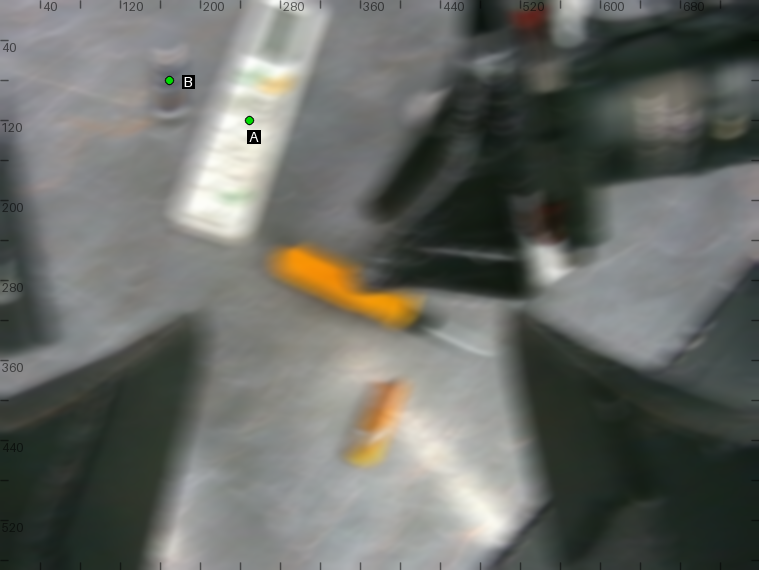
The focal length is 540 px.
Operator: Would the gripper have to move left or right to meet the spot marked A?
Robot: I'm going with left.
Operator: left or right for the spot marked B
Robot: Left, judging by the image.
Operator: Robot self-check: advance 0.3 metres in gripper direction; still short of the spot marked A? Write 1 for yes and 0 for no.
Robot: 0
